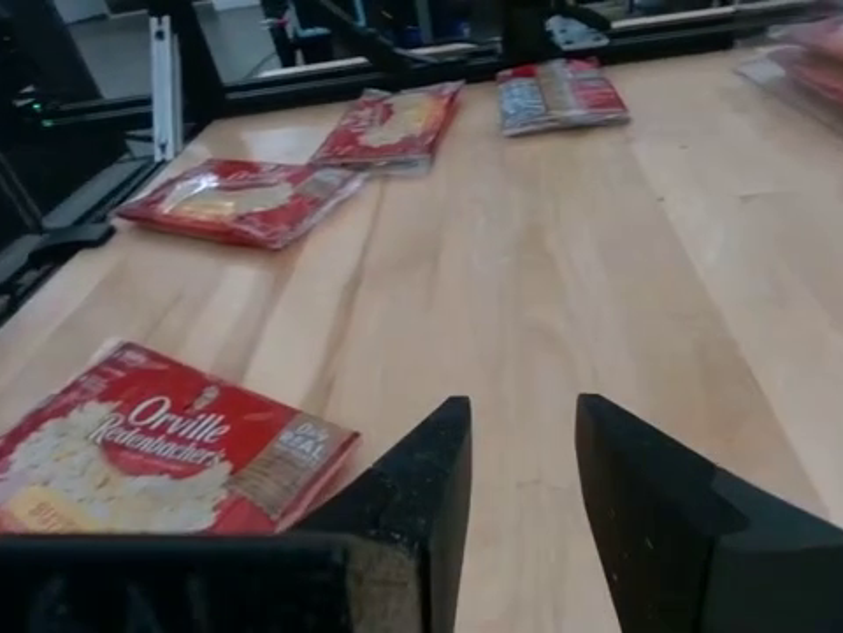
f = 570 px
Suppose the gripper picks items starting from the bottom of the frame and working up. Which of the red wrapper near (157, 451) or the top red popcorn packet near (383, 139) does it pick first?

the red wrapper

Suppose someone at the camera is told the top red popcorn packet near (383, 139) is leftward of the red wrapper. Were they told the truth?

no

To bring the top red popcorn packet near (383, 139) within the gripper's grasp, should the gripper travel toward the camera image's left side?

yes

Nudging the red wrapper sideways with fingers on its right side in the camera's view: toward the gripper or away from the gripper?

away from the gripper

